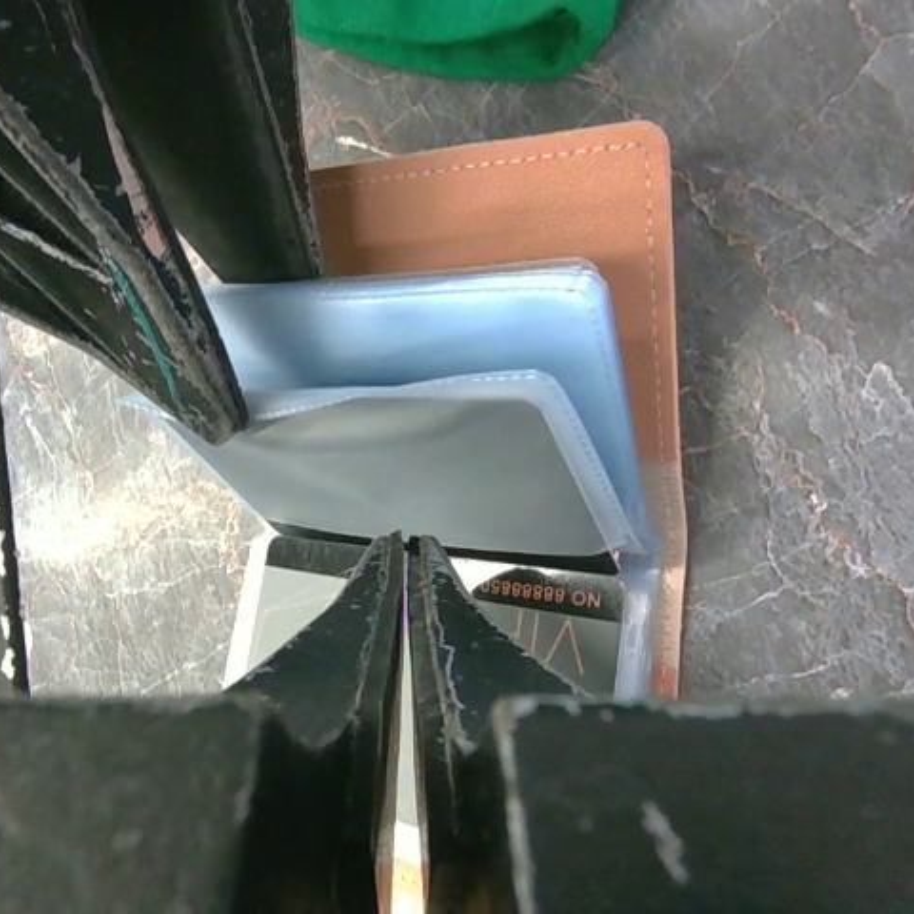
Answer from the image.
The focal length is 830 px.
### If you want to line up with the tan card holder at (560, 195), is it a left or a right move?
Right

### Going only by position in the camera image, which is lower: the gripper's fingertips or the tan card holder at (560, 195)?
The gripper's fingertips

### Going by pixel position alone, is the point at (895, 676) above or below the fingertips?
Below

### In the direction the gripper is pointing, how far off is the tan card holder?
About 1.5 inches

